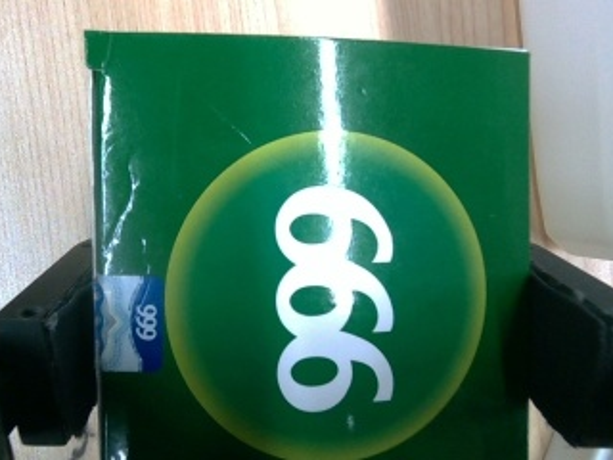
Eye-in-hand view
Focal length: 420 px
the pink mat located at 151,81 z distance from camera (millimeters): not in the image
glossy green box visible: yes
